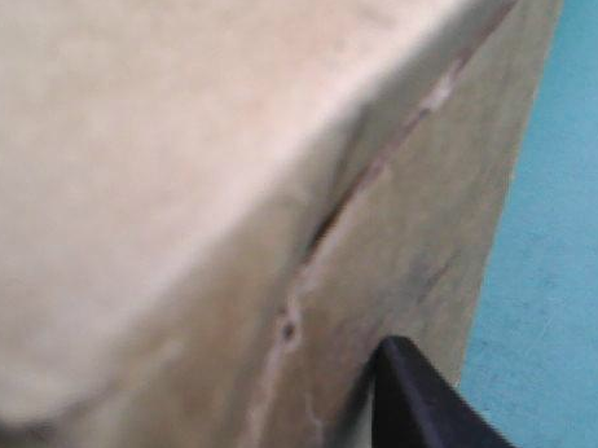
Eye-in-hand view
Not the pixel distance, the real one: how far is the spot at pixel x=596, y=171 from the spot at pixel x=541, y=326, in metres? Around 0.077 metres, point to point.
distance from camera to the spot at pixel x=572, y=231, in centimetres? The spot at pixel x=572, y=231 sits about 26.0 centimetres away.
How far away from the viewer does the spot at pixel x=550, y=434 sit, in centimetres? That's 22.2 centimetres.
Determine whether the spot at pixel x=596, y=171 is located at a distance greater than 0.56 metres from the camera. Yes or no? no
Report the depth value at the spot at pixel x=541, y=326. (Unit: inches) It's roughly 9.5 inches from the lens.
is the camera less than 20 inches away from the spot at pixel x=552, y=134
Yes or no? yes
